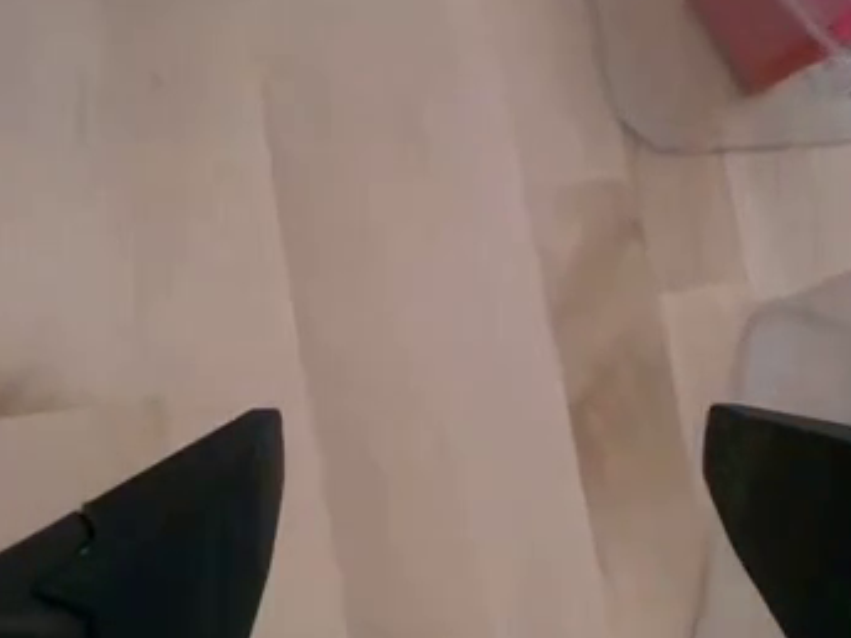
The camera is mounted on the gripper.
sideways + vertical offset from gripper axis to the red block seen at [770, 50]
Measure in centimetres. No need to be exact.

In the end effector's frame, pointing the fingers straight at the red block seen at [770, 50] calls for a shift of 13 cm to the right and 4 cm up.

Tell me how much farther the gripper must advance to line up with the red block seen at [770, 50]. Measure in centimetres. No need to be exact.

That'd be 25 cm.

